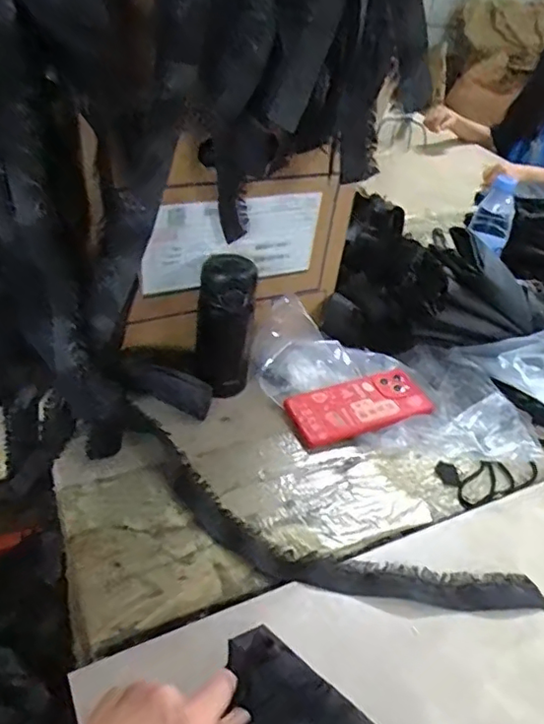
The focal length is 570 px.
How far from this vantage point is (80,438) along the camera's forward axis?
0.58 meters

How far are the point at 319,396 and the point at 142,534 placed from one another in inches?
10.23

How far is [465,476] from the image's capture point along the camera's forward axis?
1.983ft

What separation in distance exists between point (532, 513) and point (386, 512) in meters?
0.15

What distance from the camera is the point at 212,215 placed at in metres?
0.59

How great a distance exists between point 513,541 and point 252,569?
9.64 inches

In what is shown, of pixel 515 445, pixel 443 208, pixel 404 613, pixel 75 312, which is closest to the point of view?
pixel 404 613

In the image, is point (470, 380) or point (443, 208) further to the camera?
point (443, 208)

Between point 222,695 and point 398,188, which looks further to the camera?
point 398,188

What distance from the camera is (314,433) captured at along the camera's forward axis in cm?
62.8

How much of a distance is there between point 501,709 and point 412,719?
6.8cm

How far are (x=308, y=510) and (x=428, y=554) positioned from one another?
0.12m

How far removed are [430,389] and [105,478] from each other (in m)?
0.38

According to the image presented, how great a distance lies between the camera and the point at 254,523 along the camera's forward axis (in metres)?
0.53

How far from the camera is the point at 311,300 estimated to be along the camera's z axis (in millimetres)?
726

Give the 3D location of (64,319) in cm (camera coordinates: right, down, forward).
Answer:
(-19.0, -3.9, 52.0)

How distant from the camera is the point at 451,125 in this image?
1429mm

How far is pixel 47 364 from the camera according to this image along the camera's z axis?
1.864ft

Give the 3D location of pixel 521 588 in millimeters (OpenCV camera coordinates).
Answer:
(216, 197, 490)

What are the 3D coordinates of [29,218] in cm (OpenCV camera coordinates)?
(-20.3, -12.0, 47.7)

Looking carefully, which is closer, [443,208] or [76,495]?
[76,495]

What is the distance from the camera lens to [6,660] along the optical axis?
0.75m

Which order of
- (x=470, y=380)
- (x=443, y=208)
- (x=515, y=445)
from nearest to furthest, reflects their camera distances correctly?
(x=515, y=445), (x=470, y=380), (x=443, y=208)
